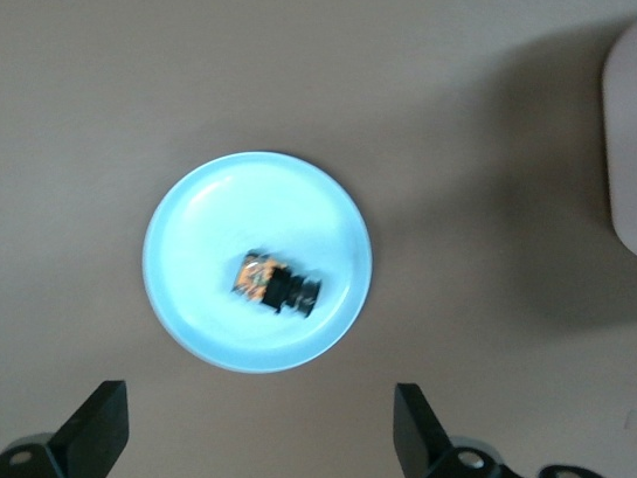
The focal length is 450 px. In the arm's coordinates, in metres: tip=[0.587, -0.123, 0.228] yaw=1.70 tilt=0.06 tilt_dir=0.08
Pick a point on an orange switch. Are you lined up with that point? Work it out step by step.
Orange switch: at (275, 285)
Spot straight below the gripper: (276, 278)
Offset right in the image ≈ -0.002 m
Offset up in the image ≈ -0.006 m
Image right, in the arm's axes = (cos(yaw), sin(yaw)) = (cos(1.70), sin(1.70)) = (-0.129, 0.992)
Image up, in the arm's axes = (-sin(yaw), cos(yaw)) = (-0.992, -0.129)
Move = offset right × image right + offset up × image up = -0.002 × (-0.129, 0.992) + (-0.006) × (-0.992, -0.129) = (0.006, -0.001) m
Target = tip + move = (0.587, -0.123) + (0.006, -0.001) = (0.593, -0.124) m
Length of the move = √(0.006² + (-0.001)²) = 0.006 m
Lined up (within 0.02 m)? 0.006 < 0.02, so yes
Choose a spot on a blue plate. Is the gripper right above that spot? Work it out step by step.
Blue plate: at (192, 214)
Spot straight below the gripper: (276, 278)
Offset right in the image ≈ -0.069 m
Offset up in the image ≈ 0.050 m
Image right, in the arm's axes = (cos(yaw), sin(yaw)) = (cos(1.70), sin(1.70)) = (-0.129, 0.992)
Image up, in the arm's axes = (-sin(yaw), cos(yaw)) = (-0.992, -0.129)
Move = offset right × image right + offset up × image up = -0.069 × (-0.129, 0.992) + 0.050 × (-0.992, -0.129) = (-0.041, -0.075) m
Target = tip + move = (0.587, -0.123) + (-0.041, -0.075) = (0.546, -0.198) m
Length of the move = √((-0.041)² + (-0.075)²) = 0.085 m
Lined up (within 0.02 m)? 0.085 ≥ 0.02, so no
